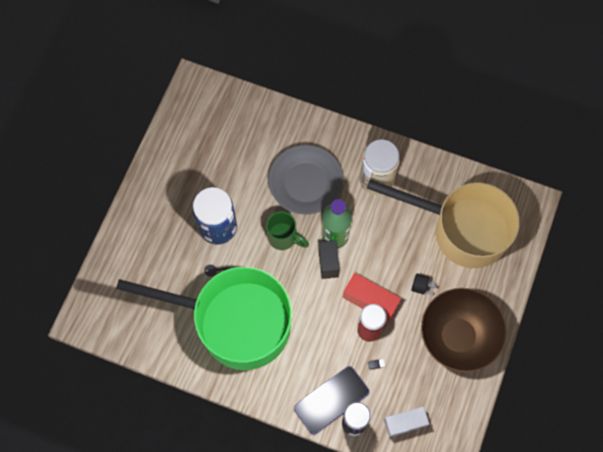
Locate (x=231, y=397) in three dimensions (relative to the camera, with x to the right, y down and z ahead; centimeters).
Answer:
(-14.9, 36.5, 194.4)

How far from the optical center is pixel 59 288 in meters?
2.817

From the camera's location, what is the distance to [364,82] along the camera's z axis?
303.9 centimetres

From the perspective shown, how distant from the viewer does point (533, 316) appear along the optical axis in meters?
2.786

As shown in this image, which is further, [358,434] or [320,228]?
[320,228]

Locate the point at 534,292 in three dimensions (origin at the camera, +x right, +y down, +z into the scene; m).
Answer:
(0.715, 0.204, 2.810)

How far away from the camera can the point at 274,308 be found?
2001 mm

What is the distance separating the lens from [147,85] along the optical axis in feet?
9.965

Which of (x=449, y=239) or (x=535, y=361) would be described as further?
(x=535, y=361)

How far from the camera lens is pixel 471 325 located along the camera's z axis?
1989mm

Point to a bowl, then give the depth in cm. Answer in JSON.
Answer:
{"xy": [464, 330], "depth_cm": 198.5}

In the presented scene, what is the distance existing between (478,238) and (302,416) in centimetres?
55.6

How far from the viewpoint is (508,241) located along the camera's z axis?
2.032 meters

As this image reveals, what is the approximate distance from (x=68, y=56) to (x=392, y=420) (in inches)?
71.43

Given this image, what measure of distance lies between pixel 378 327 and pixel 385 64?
142.1 cm

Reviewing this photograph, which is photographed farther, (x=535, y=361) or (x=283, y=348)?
(x=535, y=361)

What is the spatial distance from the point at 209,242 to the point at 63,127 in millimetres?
1163

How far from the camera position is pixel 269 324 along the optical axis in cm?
199.0

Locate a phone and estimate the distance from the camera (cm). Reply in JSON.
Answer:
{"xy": [331, 399], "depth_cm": 193.4}
